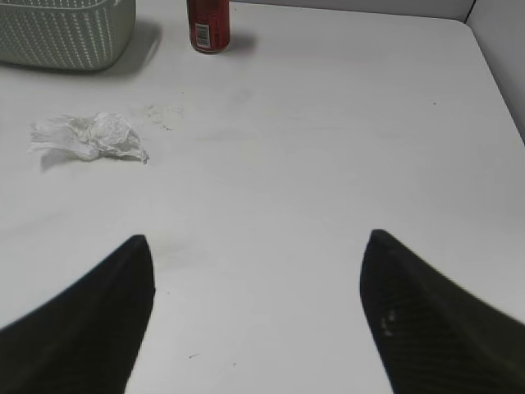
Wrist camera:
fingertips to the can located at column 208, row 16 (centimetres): 44.6
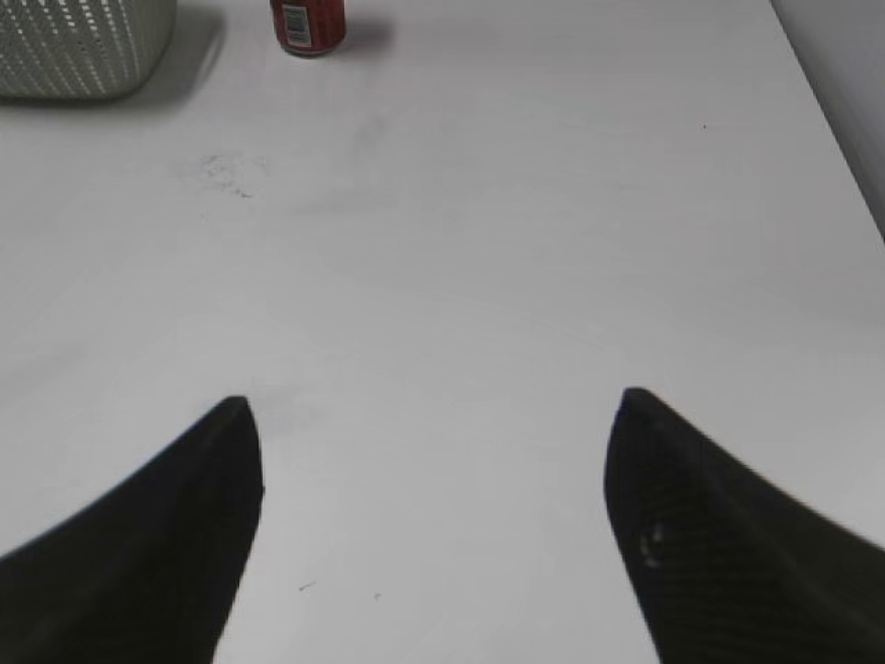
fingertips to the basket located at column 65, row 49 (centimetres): 44.2
